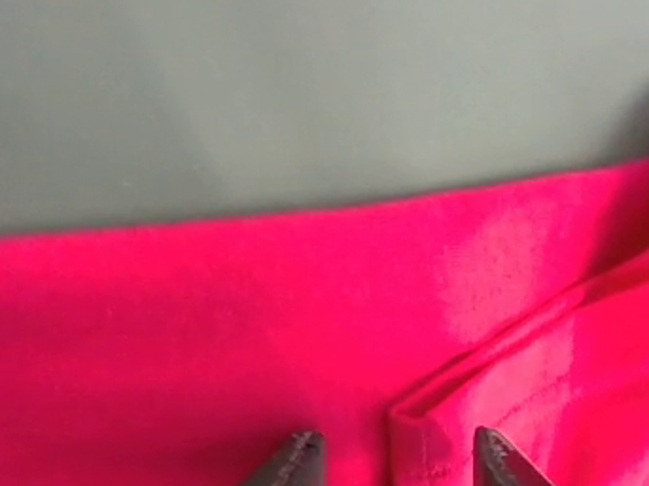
The gap between the jaw tips and the red cloth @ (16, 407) is about 71 mm.
